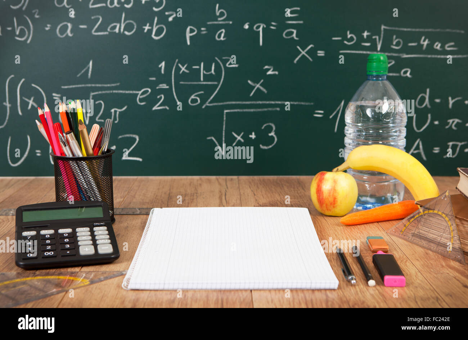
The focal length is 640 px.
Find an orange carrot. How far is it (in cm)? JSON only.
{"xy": [381, 213], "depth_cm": 83.3}
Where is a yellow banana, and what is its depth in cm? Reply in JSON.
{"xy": [393, 168], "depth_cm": 86.0}
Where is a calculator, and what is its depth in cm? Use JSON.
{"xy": [64, 234], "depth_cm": 71.4}
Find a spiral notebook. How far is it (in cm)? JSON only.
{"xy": [230, 250], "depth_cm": 71.4}
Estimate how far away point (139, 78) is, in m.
1.117
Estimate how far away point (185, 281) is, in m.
0.648
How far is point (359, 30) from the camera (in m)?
1.110
